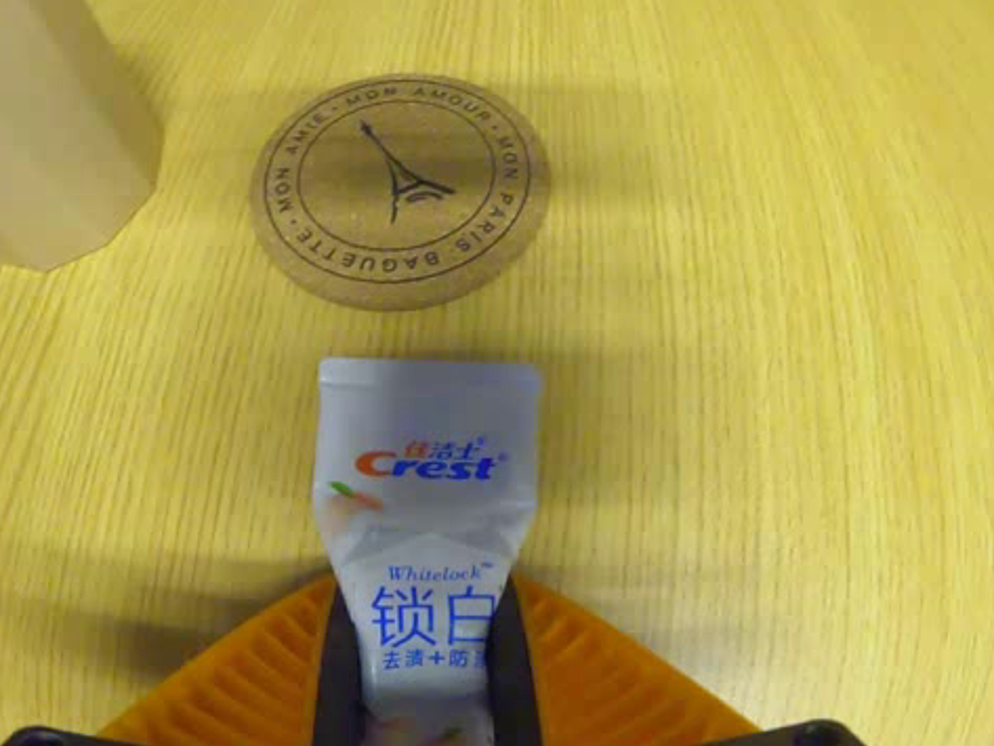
the coaster grip opening	9 cm
depth to the coaster	21 cm
